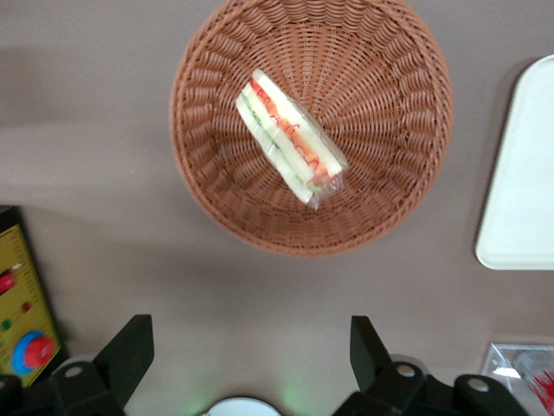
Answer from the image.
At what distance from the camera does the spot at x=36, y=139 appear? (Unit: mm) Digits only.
427
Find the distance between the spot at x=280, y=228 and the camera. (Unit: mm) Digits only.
423
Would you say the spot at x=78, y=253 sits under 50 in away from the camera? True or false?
true
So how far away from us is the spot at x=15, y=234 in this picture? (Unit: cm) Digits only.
46.2
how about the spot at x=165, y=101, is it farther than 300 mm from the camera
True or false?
true
